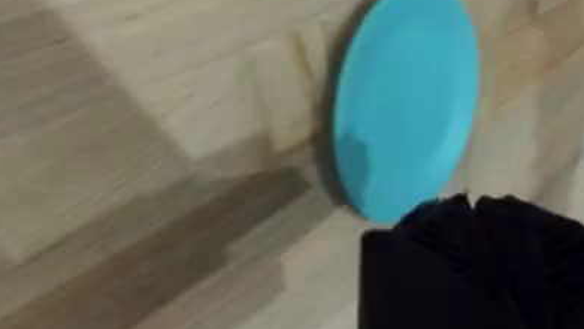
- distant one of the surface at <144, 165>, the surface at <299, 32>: the surface at <299, 32>
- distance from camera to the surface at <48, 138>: 15.0 centimetres
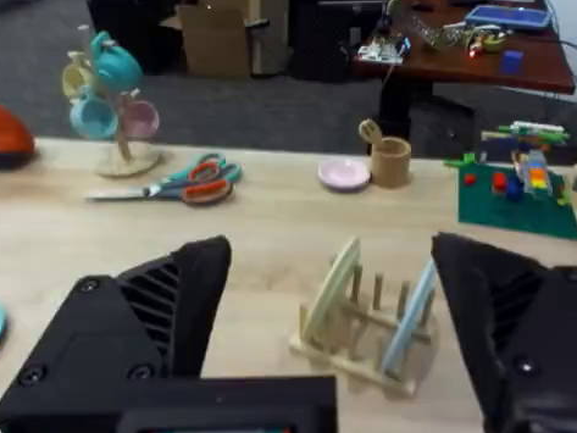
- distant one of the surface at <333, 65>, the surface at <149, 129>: the surface at <333, 65>
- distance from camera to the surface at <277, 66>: 333.0 centimetres
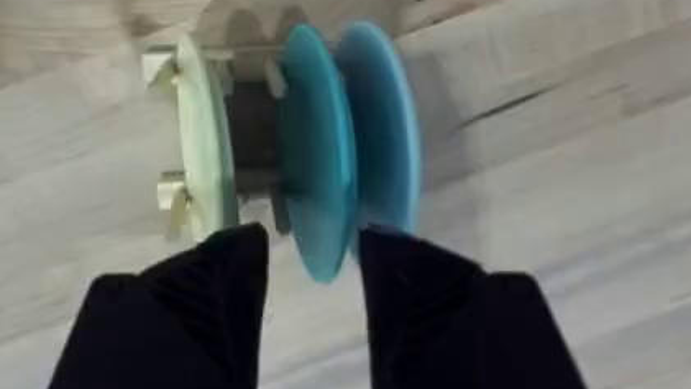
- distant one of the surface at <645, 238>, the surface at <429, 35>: the surface at <645, 238>
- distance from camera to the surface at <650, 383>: 43.9 centimetres
